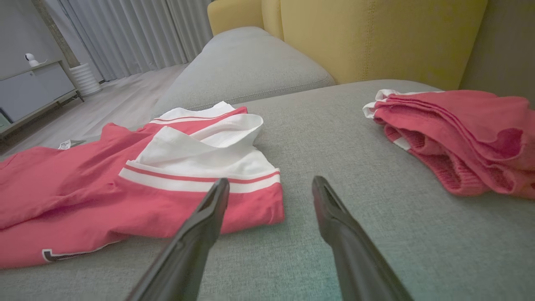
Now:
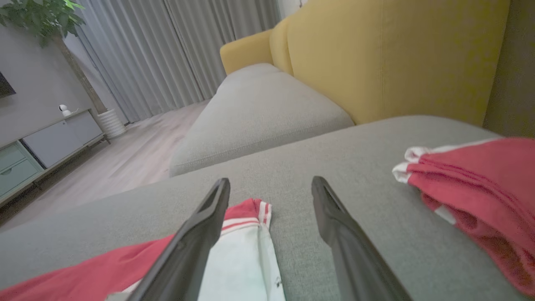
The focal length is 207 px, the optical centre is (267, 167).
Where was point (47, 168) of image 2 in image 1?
[13, 122]
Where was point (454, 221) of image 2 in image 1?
[408, 147]
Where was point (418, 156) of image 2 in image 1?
[386, 97]
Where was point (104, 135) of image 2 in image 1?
[77, 92]
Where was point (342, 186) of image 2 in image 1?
[318, 124]
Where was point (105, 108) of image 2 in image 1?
[78, 62]
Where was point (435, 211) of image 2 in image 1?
[394, 142]
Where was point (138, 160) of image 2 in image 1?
[114, 119]
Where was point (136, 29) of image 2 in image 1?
out of view
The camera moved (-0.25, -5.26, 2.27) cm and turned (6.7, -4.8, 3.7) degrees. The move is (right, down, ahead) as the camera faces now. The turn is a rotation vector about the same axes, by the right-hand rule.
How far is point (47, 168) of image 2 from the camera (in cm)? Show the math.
Same point in image 1: (13, 122)
Lens distortion: too large to triangulate
Estimated depth ≈ 177.0 cm
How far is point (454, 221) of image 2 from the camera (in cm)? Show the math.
Same point in image 1: (408, 147)
Lens distortion: small
Corrected for the turn = (408, 147) rotated by (-6.7, 4.8, -3.7) degrees = (433, 161)
Parallax in y = 161 − 221 = -60 px
Pixels from centre = 161 − 167 = -6 px
Depth = (focal length × move down − pixels from centre × move ahead) ÷ parallax = (207 × (-5.26) − (-6) × 2.27) ÷ (-60) = (-1088.82 − (-13.62)) ÷ (-60) = -1075.2 ÷ (-60) = 17.9 cm
